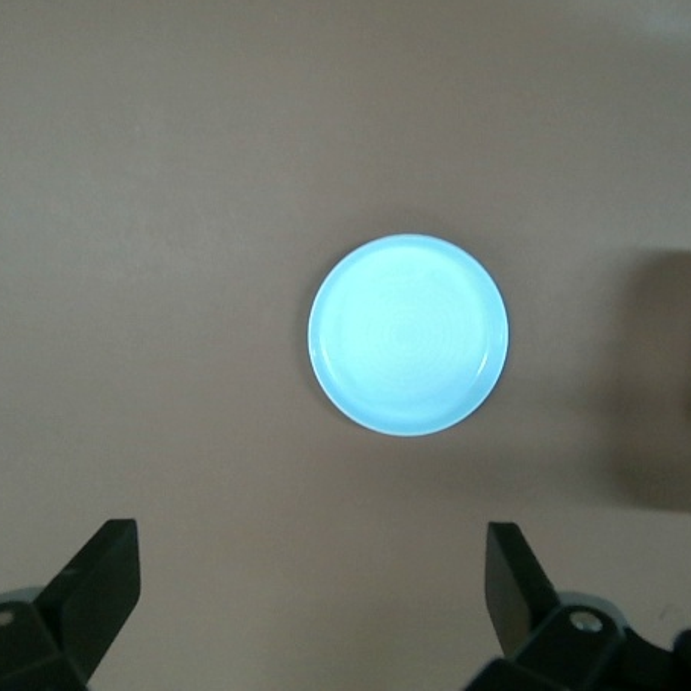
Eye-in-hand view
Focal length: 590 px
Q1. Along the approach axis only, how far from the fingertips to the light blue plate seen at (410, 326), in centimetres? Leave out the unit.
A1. 40.1

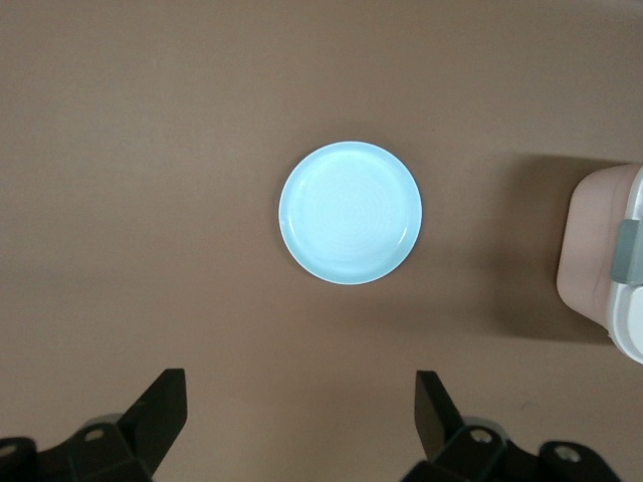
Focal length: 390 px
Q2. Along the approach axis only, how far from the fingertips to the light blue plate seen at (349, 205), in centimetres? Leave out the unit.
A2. 36.3

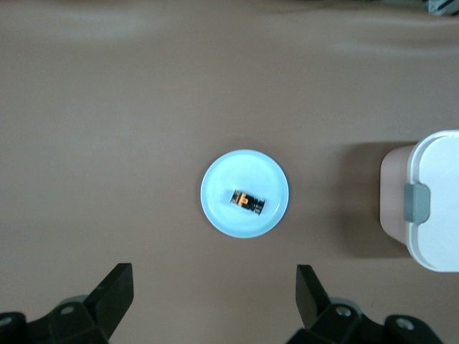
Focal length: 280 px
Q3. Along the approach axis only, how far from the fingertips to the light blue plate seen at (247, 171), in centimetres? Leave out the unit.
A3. 43.8

